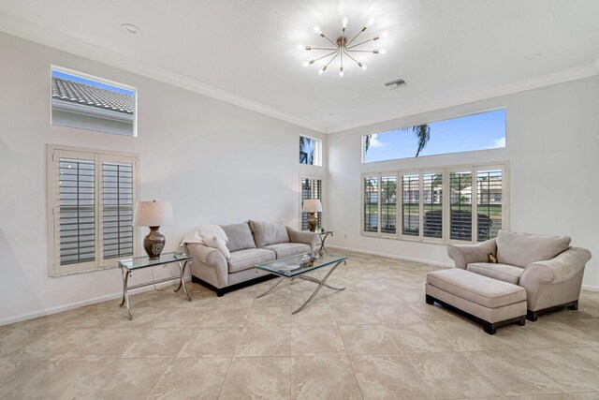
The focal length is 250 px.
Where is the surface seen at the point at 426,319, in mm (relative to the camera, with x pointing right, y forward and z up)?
(1388, 2758, -1311)

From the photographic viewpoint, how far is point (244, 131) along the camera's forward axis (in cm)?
491

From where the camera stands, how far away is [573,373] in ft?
6.22

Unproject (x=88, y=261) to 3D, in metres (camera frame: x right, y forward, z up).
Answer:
(-2.62, 3.13, -0.77)

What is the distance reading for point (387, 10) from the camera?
8.27 ft

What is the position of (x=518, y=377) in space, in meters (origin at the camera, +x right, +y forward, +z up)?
(1.62, 1.86, -1.31)

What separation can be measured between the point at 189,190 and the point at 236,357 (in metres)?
2.77

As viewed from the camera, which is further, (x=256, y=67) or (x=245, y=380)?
(x=256, y=67)

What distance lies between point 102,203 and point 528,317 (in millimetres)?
5163

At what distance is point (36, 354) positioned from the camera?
215 centimetres

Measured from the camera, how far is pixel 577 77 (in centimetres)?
367

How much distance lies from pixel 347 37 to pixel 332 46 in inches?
9.1

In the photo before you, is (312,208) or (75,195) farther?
(312,208)

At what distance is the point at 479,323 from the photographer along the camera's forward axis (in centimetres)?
262

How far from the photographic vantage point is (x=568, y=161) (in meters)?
3.74

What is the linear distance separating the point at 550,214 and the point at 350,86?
3700 millimetres

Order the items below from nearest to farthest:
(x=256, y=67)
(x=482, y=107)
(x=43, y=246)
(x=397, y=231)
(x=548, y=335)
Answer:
(x=548, y=335) < (x=43, y=246) < (x=256, y=67) < (x=482, y=107) < (x=397, y=231)

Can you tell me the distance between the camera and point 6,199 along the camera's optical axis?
2660mm

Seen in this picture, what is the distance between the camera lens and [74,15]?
2.61 m

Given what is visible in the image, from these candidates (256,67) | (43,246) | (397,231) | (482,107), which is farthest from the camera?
(397,231)

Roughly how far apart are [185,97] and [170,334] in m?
3.40

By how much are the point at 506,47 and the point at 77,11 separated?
4.86m

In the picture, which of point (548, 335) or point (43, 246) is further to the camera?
point (43, 246)
